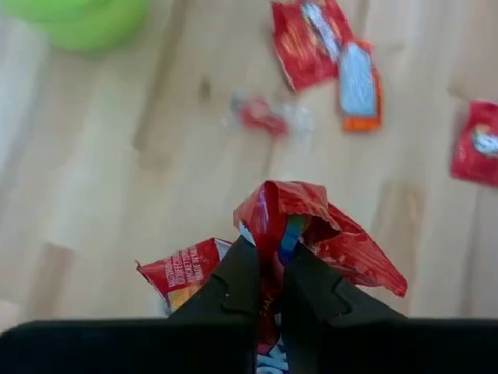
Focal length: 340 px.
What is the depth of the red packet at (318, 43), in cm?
31.0
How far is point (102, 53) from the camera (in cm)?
30.0
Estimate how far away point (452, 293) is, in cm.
28.6
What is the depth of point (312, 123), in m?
0.297
